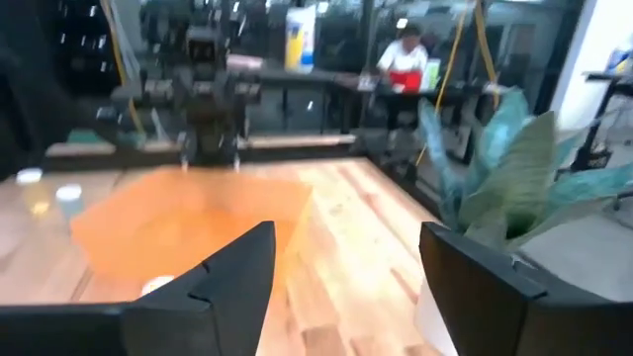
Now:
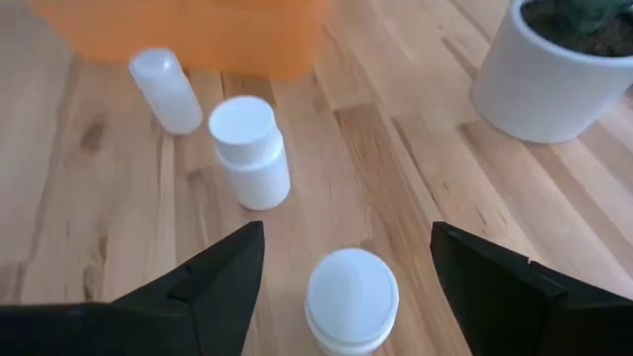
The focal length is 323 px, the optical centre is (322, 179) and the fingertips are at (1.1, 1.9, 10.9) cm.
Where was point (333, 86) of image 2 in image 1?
[303, 308]
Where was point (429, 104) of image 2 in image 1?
[382, 327]
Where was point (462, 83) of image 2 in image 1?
[407, 309]
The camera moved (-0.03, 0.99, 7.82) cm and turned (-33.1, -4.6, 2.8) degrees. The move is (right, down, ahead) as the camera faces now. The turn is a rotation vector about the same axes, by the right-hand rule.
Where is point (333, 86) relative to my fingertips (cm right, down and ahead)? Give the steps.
Match in image 1: (303, 308)
Lens distortion: small
Corrected for the turn = (303, 308) rotated by (33.1, 4.6, -2.8) degrees = (331, 114)
Shift in y = 114 - 86 = 28 px
Pixels from centre = 114 - 179 = -65 px
Depth = (focal length * move down - pixels from centre * move ahead) / shift = (323 * 0.99 - (-65) * 7.82) / 28 = (319.77 - (-508.3)) / 28 = 828.07 / 28 = 29.6 cm
Right of the camera = (x - centre x) * depth / focal length = (333 - 322) * 29.6 / 323 = 1.0 cm
Down from the camera = (y - centre y) * depth / focal length = (86 - 179) * 29.6 / 323 = -8.5 cm
Offset = (right, down, depth) - fingertips = (1.0, -8.5, 29.6) - (1.1, 1.9, 10.9) = (-0.1, -10.4, 18.7) cm
Between the fingers? no
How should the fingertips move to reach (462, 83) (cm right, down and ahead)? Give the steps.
Match in image 1: (407, 309)
Lens distortion: small
Corrected for the turn = (407, 309) rotated by (33.1, 4.6, -2.8) degrees = (432, 111)
Shift in x = 432 - 462 = -30 px
Pixels from centre = 432 - 322 = 110 px
Depth = (focal length * move right - pixels from centre * move ahead) / shift = (323 * (-0.03) - 110 * 7.82) / (-30) = (-9.69 - 860.2) / (-30) = -869.89 / (-30) = 29.0 cm
Right of the camera: about 12.7 cm
Down from the camera: about -8.7 cm
Offset = (right, down, depth) - fingertips = (12.7, -8.7, 29.0) - (1.1, 1.9, 10.9) = (11.6, -10.6, 18.1) cm
Between the fingers? no
